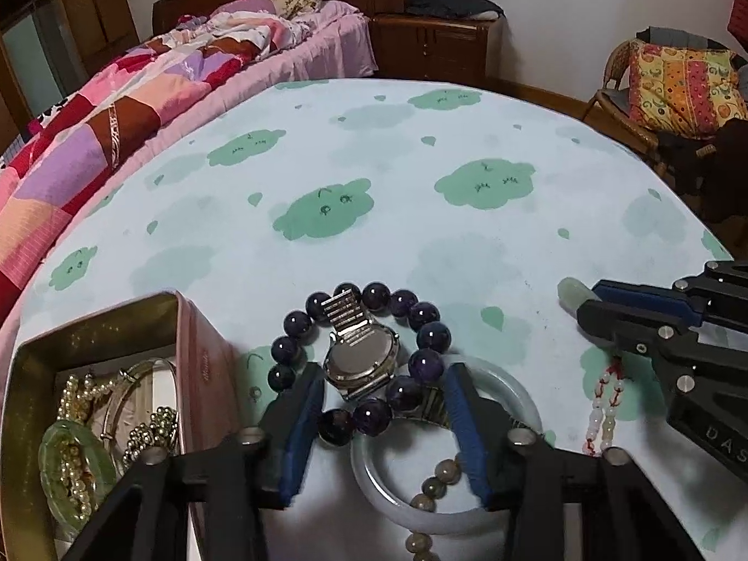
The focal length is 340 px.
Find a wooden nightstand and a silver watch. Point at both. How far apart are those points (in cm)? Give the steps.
Wooden nightstand: pixel (411, 46), depth ≈ 119.9 cm
Silver watch: pixel (362, 355), depth ≈ 13.3 cm
Gap across the image ≈ 106.9 cm
Depth gap = 119.9 - 13.3 = 106.6 cm
Distance = √(gap across the image² + depth gap²) = √(106.9² + 106.6²) = 151.0 cm
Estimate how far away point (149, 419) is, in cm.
13.3
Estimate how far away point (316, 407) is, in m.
0.099
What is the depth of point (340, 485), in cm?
11.8
